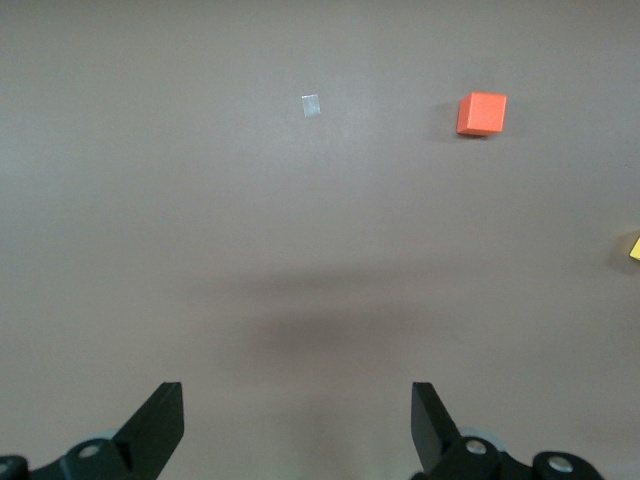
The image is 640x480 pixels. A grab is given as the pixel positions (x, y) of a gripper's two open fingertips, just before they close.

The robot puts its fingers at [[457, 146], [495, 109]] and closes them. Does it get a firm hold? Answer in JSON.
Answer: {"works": false, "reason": "finger_hits_object"}

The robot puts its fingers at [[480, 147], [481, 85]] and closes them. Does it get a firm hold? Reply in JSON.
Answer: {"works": true}

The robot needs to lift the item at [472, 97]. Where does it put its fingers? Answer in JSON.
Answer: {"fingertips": [[459, 95], [494, 137]]}

